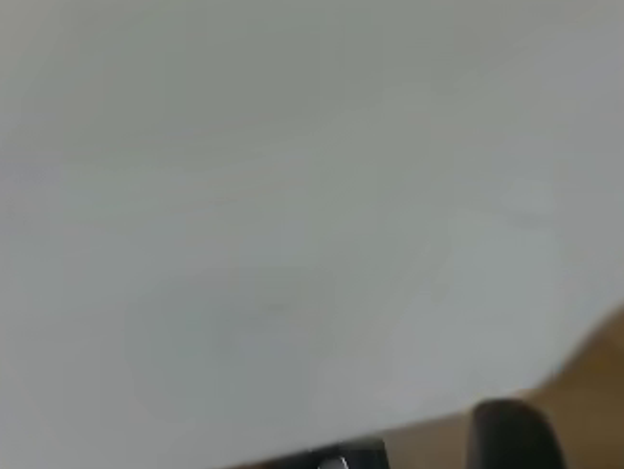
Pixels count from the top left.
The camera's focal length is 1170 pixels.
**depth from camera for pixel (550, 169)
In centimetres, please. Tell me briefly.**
Looks like 41.1 cm.

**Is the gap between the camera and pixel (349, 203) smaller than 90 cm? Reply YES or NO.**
YES.

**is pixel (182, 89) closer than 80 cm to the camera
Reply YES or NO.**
YES.

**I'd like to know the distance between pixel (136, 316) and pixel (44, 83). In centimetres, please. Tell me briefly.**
It comes to 9.0 cm.

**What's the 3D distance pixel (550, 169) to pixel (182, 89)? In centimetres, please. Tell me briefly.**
Approximately 13.3 cm.

